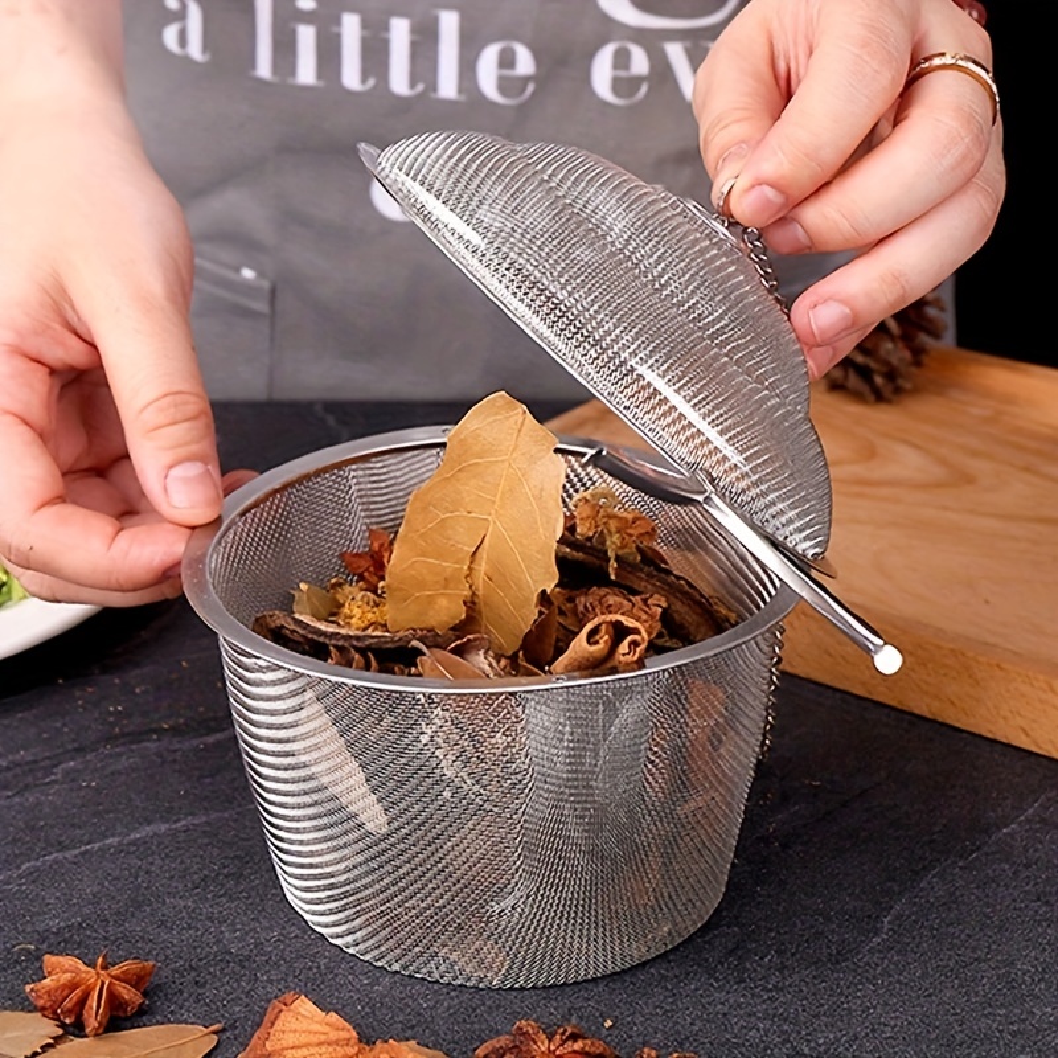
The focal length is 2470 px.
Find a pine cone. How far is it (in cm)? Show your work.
Pixel: (892, 352)
Edge pixels: (848, 390), (943, 304)
Size in pixels = sqrt((943 - 848)^2 + (390 - 304)^2) = 128 px
True size: about 4.2 cm
Distance = focal length * true size / size in pixels = 2470 * 4.2 / 128 = 81.0 cm
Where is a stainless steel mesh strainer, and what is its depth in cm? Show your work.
Pixel: (541, 754)
Edge pixels: (442, 979), (640, 185)
Size in pixels = sqrt((640 - 442)^2 + (979 - 185)^2) = 818 px
True size: about 17.6 cm
Distance = focal length * true size / size in pixels = 2470 * 17.6 / 818 = 53.1 cm
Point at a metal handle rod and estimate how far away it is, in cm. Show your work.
Pixel: (753, 544)
Edge pixels: (602, 446), (901, 660)
Size in pixels = sqrt((901 - 602)^2 + (660 - 446)^2) = 368 px
True size: about 7.9 cm
Distance = focal length * true size / size in pixels = 2470 * 7.9 / 368 = 53.0 cm
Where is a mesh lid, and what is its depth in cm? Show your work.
Pixel: (631, 310)
Edge pixels: (421, 135), (829, 488)
Size in pixels = sqrt((829 - 421)^2 + (488 - 135)^2) = 540 px
True size: about 11.6 cm
Distance = focal length * true size / size in pixels = 2470 * 11.6 / 540 = 53.1 cm
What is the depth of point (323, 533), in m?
0.618
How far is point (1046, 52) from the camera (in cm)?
87.3
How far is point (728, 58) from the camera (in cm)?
63.2
